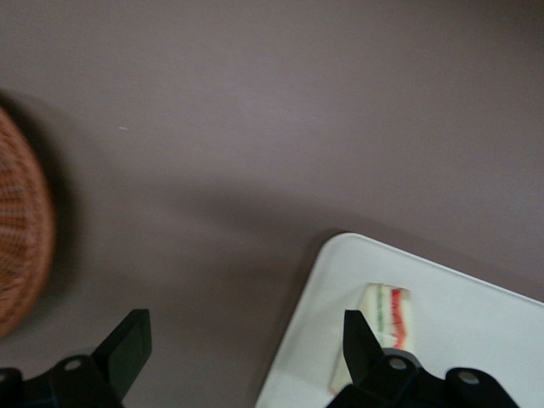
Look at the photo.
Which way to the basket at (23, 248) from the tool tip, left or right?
From what I can see, left.
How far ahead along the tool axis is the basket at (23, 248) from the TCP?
It's 17.6 cm.
